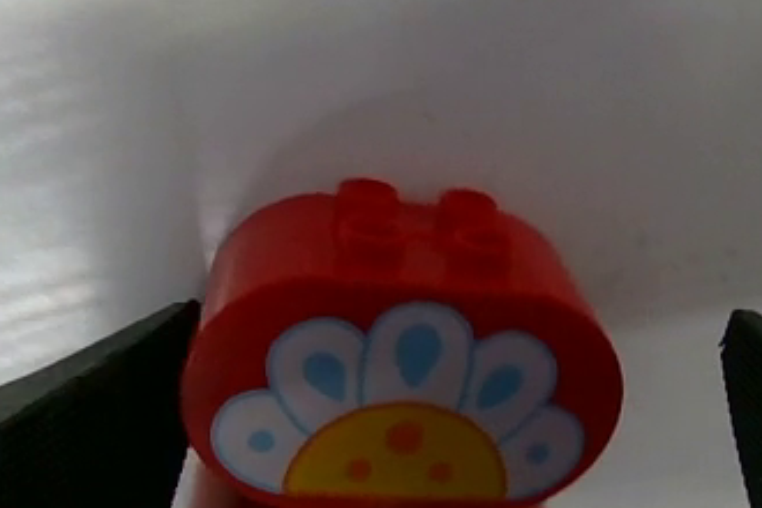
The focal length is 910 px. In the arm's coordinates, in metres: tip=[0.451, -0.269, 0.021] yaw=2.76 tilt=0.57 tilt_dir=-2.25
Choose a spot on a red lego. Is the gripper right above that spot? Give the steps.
Red lego: at (398, 396)
Going straight down, the gripper lands at: (462, 323)
Gap right in the picture ≈ -0.012 m
Gap up in the picture ≈ 0.004 m
Picture right, in the arm's axes = (cos(yaw), sin(yaw)) = (cos(2.76), sin(2.76)) = (-0.928, 0.372)
Picture up, in the arm's axes = (-sin(yaw), cos(yaw)) = (-0.372, -0.928)
Move = gap right × picture right + gap up × picture up = -0.012 × (-0.928, 0.372) + 0.004 × (-0.372, -0.928) = (0.010, -0.008) m
Target = tip + move = (0.451, -0.269) + (0.010, -0.008) = (0.461, -0.277) m
Length of the move = √(0.010² + (-0.008)²) = 0.013 m
Lined up (within 0.02 m)? 0.013 < 0.02, so yes
